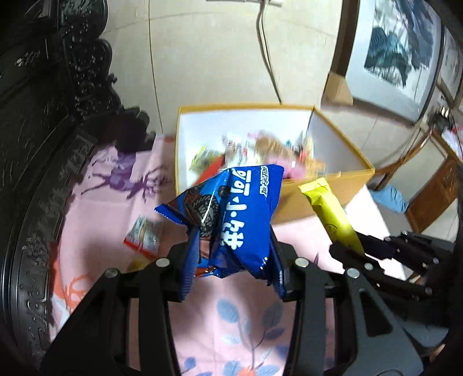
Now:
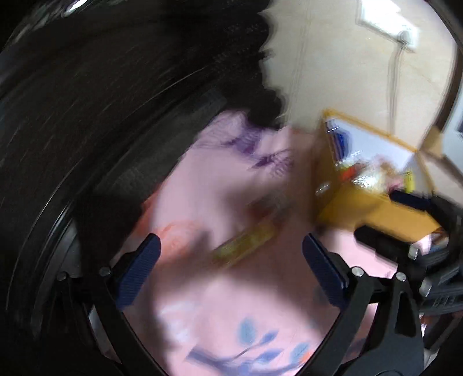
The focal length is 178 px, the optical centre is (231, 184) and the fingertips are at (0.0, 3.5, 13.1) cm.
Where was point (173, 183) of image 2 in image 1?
[64, 241]
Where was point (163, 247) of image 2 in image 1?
[73, 303]
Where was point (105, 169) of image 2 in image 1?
[12, 246]
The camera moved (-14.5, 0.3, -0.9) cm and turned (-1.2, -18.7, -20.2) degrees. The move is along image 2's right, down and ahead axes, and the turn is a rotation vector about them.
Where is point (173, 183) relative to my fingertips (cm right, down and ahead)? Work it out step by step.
Same point in image 1: (64, 241)
Lens distortion: too large to triangulate
Depth ≈ 32.3 cm
Right of the camera ≈ -10.9 cm
Down from the camera ≈ -0.2 cm
Offset = (right, down, depth) − fingertips = (-10.9, -0.2, 32.3) − (0.0, 3.5, 13.1) = (-10.9, -3.7, 19.2) cm
Would closing now pinch that exact spot? no
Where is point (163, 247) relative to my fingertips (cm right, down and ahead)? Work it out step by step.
Same point in image 1: (73, 303)
Lens distortion: too large to triangulate
Depth ≈ 24.8 cm
Right of the camera ≈ -10.5 cm
Down from the camera ≈ 9.8 cm
Offset = (right, down, depth) − fingertips = (-10.5, 9.8, 24.8) − (0.0, 3.5, 13.1) = (-10.5, 6.3, 11.7) cm
Would closing now pinch that exact spot? no
